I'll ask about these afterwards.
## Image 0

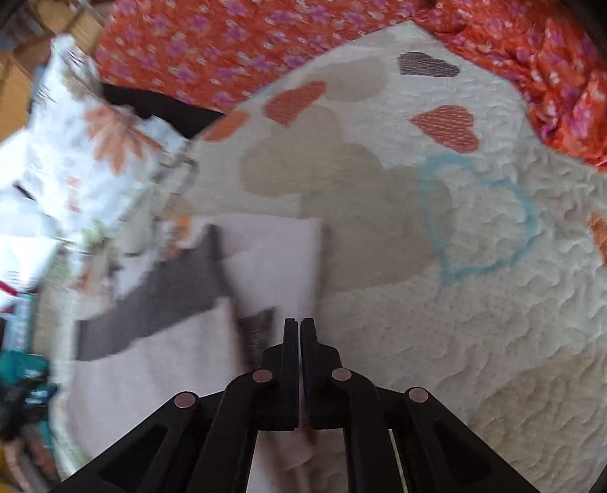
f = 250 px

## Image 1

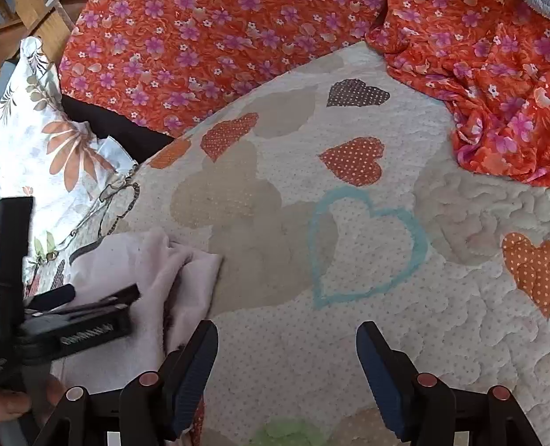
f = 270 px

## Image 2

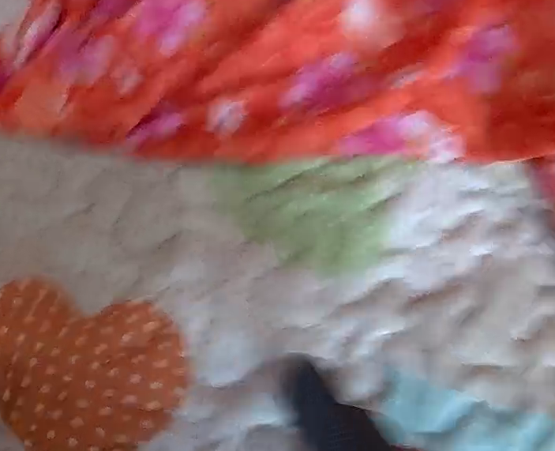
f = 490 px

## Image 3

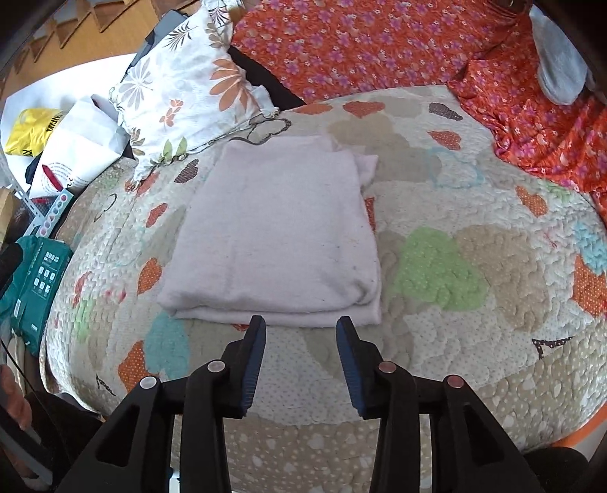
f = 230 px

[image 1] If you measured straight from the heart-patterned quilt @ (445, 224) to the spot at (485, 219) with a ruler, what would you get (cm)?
~3.1cm
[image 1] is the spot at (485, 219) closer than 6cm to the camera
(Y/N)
N
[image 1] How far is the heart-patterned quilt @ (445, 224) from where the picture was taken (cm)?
~15.5cm
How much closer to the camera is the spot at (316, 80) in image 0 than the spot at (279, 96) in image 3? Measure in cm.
21.9cm
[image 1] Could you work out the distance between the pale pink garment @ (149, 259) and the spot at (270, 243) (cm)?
~10.8cm
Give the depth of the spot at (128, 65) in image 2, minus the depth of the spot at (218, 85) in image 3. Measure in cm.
-23.3cm
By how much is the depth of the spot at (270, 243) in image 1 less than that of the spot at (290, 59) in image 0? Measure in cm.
12.0cm
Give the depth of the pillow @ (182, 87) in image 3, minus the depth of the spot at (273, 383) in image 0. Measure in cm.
30.9cm
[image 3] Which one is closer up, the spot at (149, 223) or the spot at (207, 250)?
the spot at (207, 250)
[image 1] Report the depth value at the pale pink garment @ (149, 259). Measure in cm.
~21.9cm
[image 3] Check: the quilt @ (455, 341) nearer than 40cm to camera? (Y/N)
Y
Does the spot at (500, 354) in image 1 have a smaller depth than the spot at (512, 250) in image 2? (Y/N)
Y
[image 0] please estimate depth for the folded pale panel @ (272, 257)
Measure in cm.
~16.1cm
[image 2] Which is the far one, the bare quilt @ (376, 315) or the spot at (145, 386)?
the bare quilt @ (376, 315)
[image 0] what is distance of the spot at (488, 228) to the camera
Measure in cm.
~12.3cm
